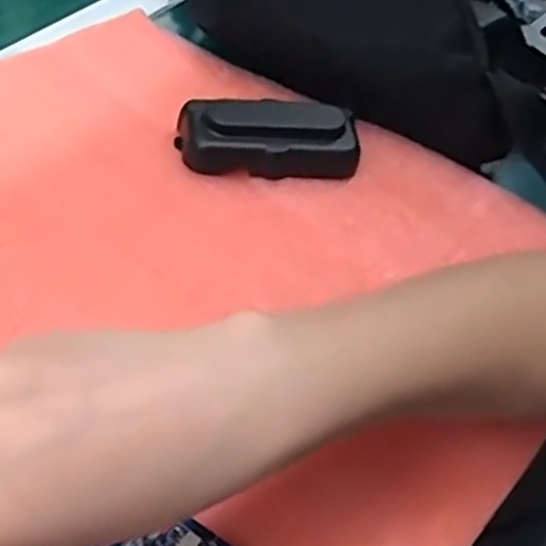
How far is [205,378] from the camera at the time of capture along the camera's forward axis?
0.213 metres

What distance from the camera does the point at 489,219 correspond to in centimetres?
46.1

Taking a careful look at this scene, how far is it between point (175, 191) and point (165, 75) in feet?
0.369

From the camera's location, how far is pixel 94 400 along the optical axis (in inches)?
8.06

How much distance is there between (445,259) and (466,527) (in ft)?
0.520

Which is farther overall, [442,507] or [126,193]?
[126,193]

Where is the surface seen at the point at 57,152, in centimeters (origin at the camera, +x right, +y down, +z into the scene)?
(-13.2, -7.4, 43.1)

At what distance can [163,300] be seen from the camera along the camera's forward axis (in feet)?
1.229

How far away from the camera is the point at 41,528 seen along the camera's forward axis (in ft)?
0.638

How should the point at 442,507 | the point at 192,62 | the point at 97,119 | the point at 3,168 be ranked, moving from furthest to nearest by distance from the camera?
the point at 192,62, the point at 97,119, the point at 3,168, the point at 442,507

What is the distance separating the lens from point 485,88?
17.68 inches

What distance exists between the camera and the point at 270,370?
22.2 cm

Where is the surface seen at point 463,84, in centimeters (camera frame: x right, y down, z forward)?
(11.0, -11.2, 45.3)

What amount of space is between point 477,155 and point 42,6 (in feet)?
2.825

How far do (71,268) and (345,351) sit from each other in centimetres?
18.6

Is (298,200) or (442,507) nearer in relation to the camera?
(442,507)

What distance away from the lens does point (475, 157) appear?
1.570ft

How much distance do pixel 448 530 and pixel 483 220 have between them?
200 millimetres

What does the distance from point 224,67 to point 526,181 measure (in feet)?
0.683

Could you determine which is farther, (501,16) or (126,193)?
(501,16)

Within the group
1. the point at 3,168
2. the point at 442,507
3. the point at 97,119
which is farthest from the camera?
the point at 97,119

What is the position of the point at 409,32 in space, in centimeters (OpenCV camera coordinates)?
(8.1, -14.6, 46.1)

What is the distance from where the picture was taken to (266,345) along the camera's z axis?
22.6 centimetres
